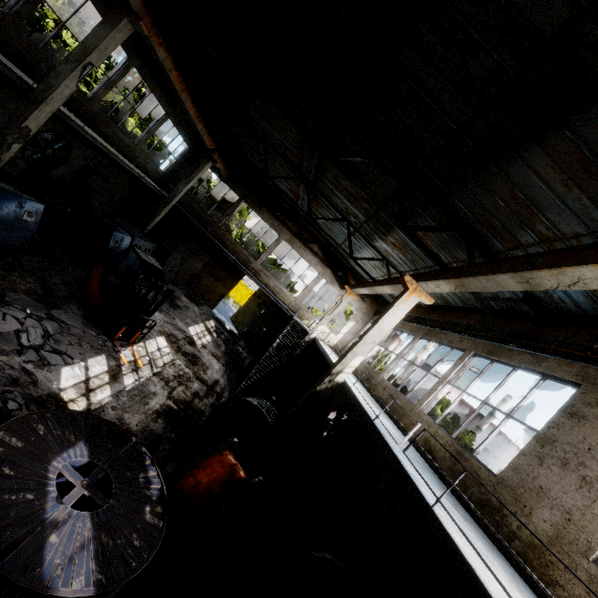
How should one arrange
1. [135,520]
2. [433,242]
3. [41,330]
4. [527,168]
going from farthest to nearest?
[433,242]
[41,330]
[527,168]
[135,520]

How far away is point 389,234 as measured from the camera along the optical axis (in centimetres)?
1304

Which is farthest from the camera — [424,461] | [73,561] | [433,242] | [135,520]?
[433,242]

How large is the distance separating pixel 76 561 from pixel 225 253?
1863 cm

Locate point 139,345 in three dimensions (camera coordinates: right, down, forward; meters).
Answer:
(-5.48, 1.61, 10.45)

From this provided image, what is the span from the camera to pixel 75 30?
17247mm

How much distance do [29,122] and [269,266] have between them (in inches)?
1455

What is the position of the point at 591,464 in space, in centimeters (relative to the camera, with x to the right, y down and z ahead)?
(494, 280, 522)

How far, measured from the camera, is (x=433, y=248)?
10989mm

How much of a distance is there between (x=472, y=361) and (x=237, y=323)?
1752 cm

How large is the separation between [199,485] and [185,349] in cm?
892

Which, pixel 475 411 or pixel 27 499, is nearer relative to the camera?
pixel 27 499

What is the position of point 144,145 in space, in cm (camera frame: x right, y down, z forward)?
(-1470, -1461, 2906)

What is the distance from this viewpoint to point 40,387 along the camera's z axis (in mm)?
6125

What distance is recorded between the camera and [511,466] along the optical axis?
6.27 m

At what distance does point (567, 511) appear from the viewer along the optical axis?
499cm

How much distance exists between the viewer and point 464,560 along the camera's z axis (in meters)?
3.16

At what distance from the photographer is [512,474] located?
242 inches

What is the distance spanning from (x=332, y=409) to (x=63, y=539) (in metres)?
14.0

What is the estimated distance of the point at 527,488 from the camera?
572cm

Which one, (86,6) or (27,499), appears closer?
(27,499)

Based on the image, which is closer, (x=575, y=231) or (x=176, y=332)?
(x=575, y=231)

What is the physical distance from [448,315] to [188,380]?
11.1 meters
